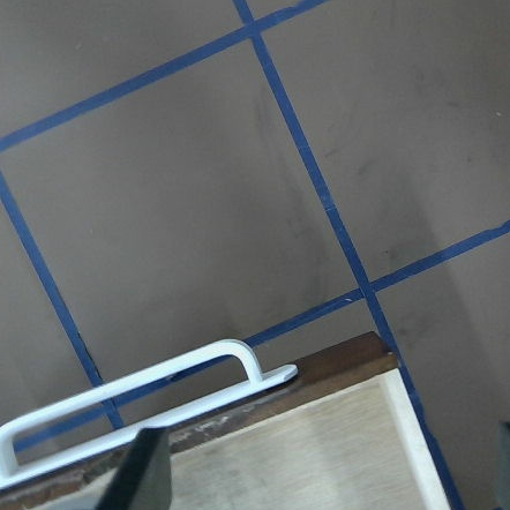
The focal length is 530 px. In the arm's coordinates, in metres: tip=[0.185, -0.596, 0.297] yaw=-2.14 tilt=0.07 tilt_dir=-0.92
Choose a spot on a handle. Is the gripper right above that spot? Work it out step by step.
Handle: pixel (7, 469)
Where the gripper would land: (295, 296)
Gap right in the image: about -0.171 m
Gap up in the image: about -0.075 m
Image right, in the arm's axes = (cos(yaw), sin(yaw)) = (cos(-2.14), sin(-2.14)) = (-0.539, -0.842)
Image up, in the arm's axes = (-sin(yaw), cos(yaw)) = (0.842, -0.539)
Move = gap right * image right + gap up * image up = -0.171 * (-0.539, -0.842) + (-0.075) * (0.842, -0.539) = (0.029, 0.184) m
Goal = tip + move = (0.185, -0.596) + (0.029, 0.184) = (0.214, -0.412) m
Distance to move = sqrt(0.029^2 + 0.184^2) = 0.186 m
Lined up (within 0.02 m)? 0.186 >= 0.02, so no
